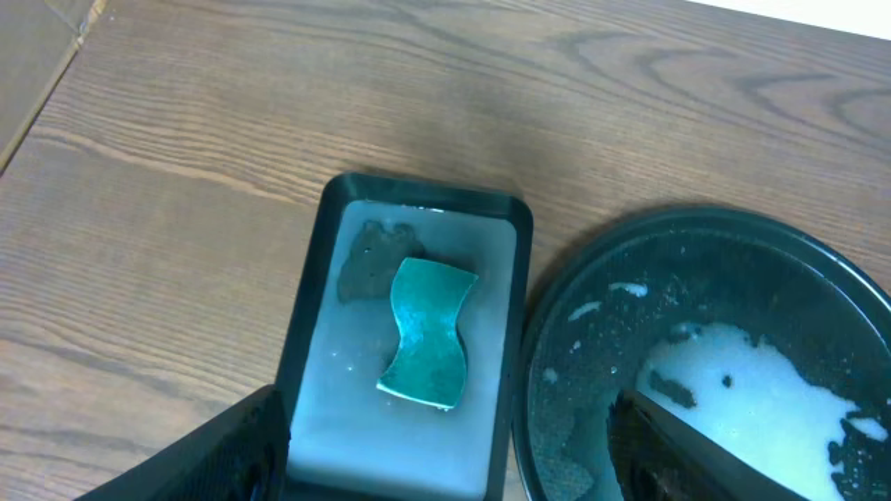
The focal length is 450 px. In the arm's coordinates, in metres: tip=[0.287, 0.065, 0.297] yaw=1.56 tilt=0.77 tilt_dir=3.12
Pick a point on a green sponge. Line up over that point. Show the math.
Green sponge: pixel (425, 376)
Going straight down, the gripper lands at: (440, 402)
Error right in the image ≈ -0.012 m
Error up in the image ≈ 0.020 m
Image right, in the arm's axes = (cos(yaw), sin(yaw)) = (cos(1.56), sin(1.56)) = (0.011, 1.000)
Image up, in the arm's axes = (-sin(yaw), cos(yaw)) = (-1.000, 0.011)
Move = error right × image right + error up × image up = -0.012 × (0.011, 1.000) + 0.020 × (-1.000, 0.011) = (-0.020, -0.012) m
Goal = tip + move = (0.287, 0.065) + (-0.020, -0.012) = (0.267, 0.053) m
Distance to move = √((-0.020)² + (-0.012)²) = 0.023 m
Lined up before the move (within 0.02 m)? 0.023 ≥ 0.02, so no
